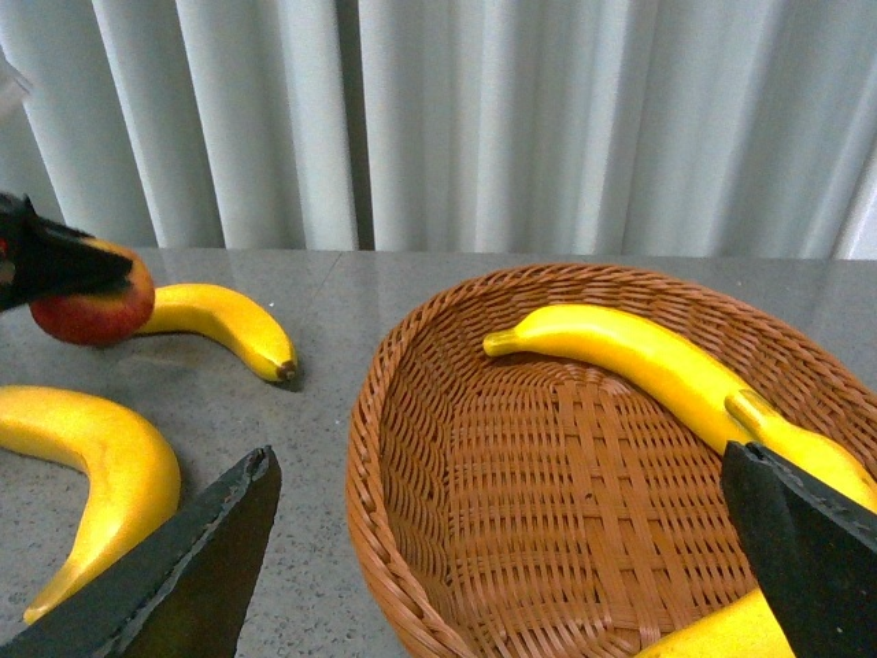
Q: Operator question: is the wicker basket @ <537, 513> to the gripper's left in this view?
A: No
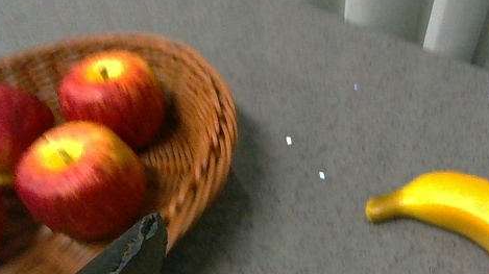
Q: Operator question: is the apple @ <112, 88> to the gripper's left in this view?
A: Yes
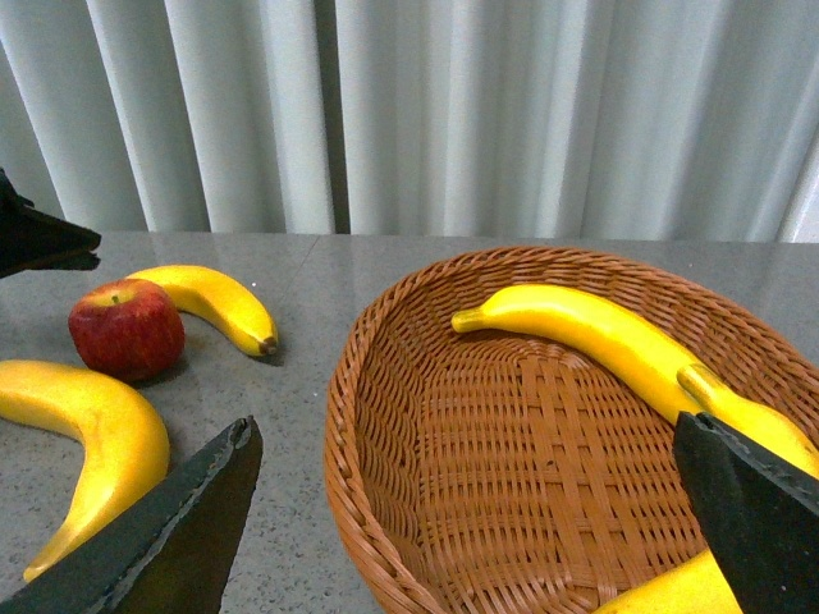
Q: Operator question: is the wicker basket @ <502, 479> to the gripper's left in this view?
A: No
